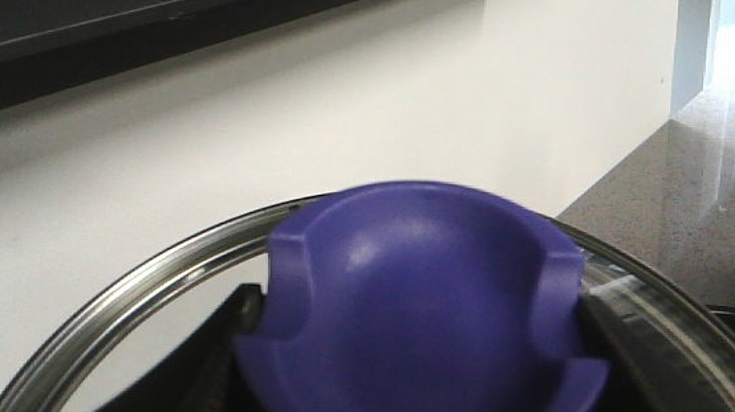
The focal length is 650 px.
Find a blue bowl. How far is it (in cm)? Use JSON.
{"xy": [414, 351], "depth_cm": 11.0}
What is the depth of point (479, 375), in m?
0.11
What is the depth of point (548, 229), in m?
0.12
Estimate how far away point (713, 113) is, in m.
0.90
